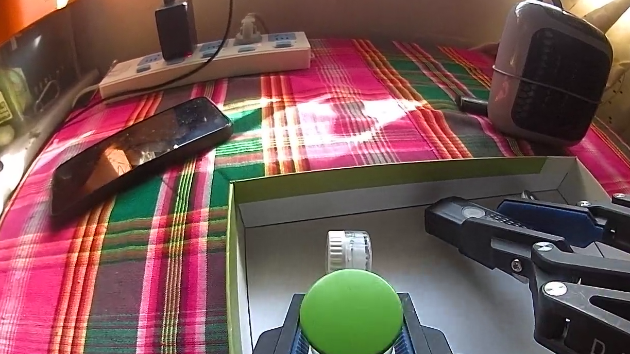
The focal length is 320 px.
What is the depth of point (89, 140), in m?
0.223
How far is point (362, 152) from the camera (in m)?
0.226
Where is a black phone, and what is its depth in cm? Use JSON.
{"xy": [138, 149], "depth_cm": 19.9}
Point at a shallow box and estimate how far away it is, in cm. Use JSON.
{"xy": [380, 173], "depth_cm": 16.6}
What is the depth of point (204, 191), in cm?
19.0
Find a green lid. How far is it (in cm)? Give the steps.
Pixel: (351, 317)
Edges: (310, 288), (392, 345)
Span in pixels = sqrt((392 - 310)^2 + (345 - 288)^2) = 100 px
Physical span ≈ 3.3 cm
Distance = focal length * physical span / span in pixels = 320 * 3.3 / 100 = 10.6 cm
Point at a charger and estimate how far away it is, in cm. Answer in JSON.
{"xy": [205, 65], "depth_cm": 28.6}
